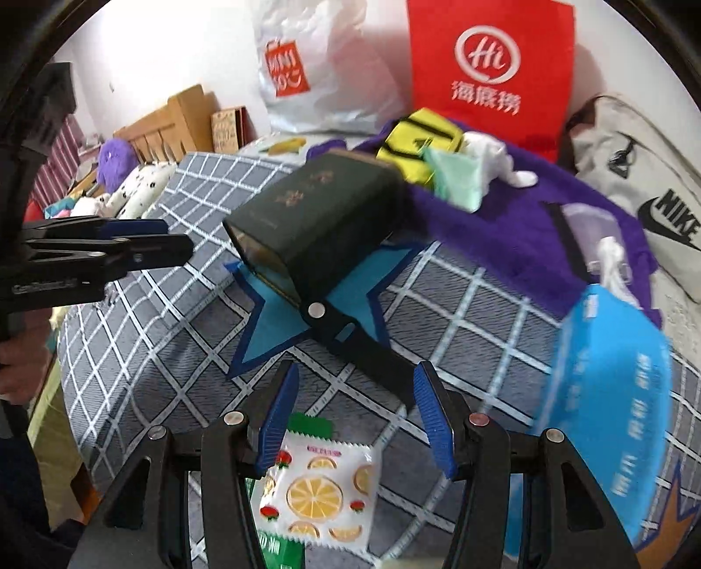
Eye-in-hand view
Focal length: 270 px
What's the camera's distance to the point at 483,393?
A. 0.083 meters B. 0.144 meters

B. 0.144 meters

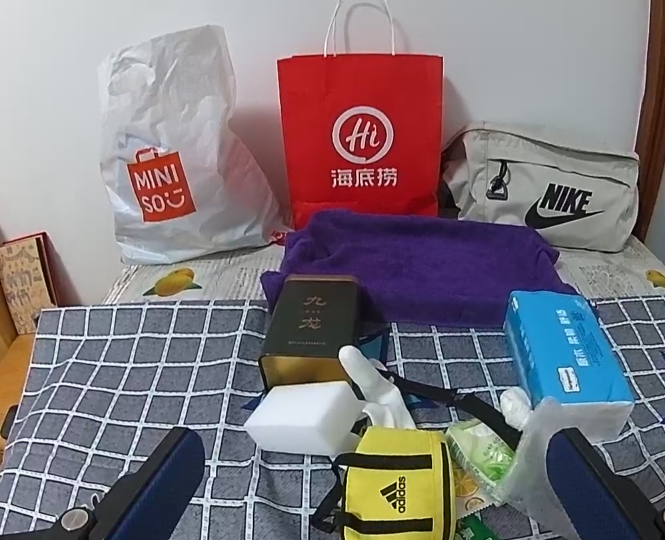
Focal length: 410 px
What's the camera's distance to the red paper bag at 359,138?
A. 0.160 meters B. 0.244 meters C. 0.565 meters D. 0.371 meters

C. 0.565 meters

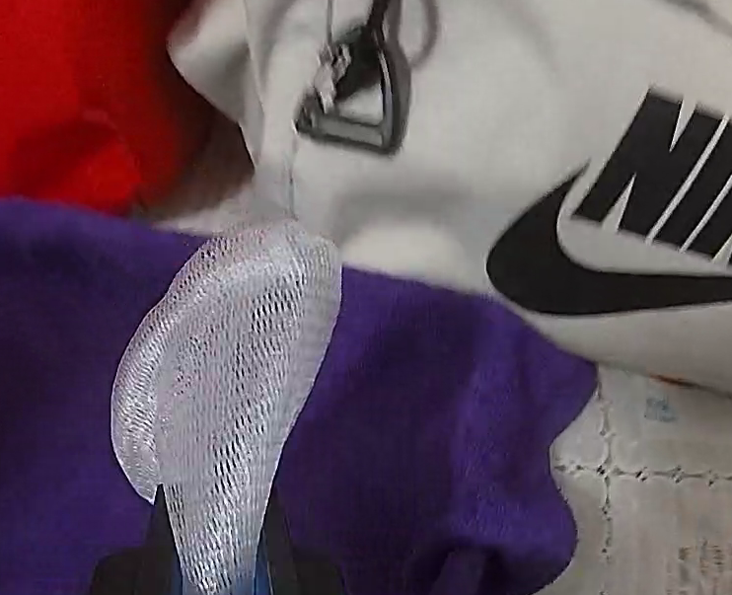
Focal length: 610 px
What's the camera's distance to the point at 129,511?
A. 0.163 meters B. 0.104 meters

A. 0.163 meters

